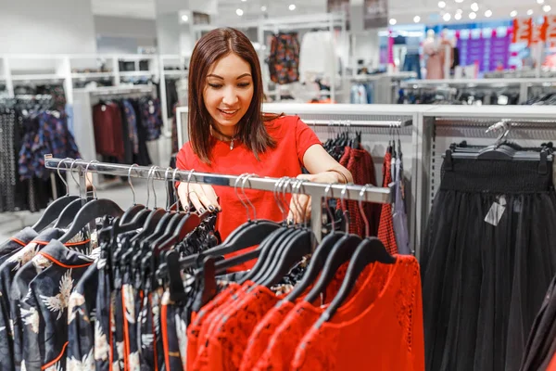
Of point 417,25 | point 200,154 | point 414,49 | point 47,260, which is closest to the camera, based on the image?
point 47,260

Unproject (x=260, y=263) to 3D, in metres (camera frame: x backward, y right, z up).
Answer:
(-1.04, -0.04, -0.16)

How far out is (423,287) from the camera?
2.03 meters

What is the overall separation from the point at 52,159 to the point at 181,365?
30.8 inches

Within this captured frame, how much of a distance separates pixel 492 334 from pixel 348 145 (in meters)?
1.01

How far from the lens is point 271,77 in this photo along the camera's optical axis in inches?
222

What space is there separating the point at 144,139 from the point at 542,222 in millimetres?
5502

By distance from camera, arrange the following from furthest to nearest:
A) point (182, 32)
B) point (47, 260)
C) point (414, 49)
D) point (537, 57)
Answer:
point (414, 49), point (182, 32), point (537, 57), point (47, 260)

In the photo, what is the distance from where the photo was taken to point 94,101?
6.24 meters

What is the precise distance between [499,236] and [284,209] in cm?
97

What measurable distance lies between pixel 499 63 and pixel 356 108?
41.2 ft

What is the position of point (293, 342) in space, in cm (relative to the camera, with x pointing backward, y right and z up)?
(-89, 3, -27)

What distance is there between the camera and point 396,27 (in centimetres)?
1442

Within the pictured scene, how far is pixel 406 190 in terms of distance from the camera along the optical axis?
7.69ft

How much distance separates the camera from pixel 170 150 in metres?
8.05

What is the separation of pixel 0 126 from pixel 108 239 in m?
3.98

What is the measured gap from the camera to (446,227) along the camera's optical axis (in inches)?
75.9

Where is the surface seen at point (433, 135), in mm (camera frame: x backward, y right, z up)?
(-2309, 700, 224)

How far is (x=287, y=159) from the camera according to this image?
1616 mm

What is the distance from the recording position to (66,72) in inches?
249

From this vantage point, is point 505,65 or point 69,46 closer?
point 69,46

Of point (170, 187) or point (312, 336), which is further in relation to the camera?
point (170, 187)

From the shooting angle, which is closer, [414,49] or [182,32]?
[182,32]
